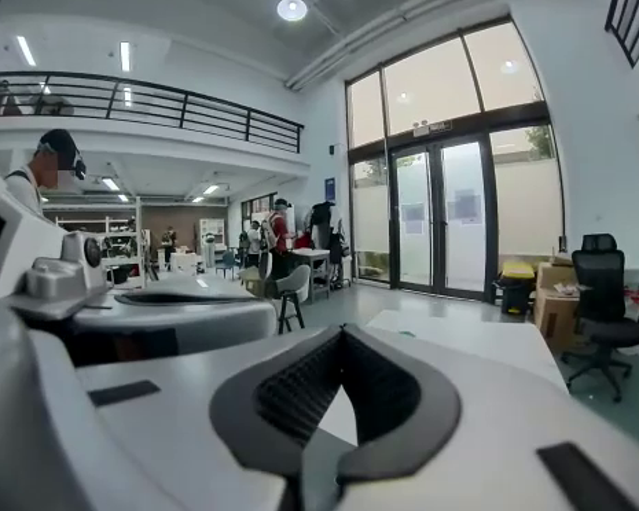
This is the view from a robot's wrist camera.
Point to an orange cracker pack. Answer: This image doesn't seem to have an orange cracker pack in it.
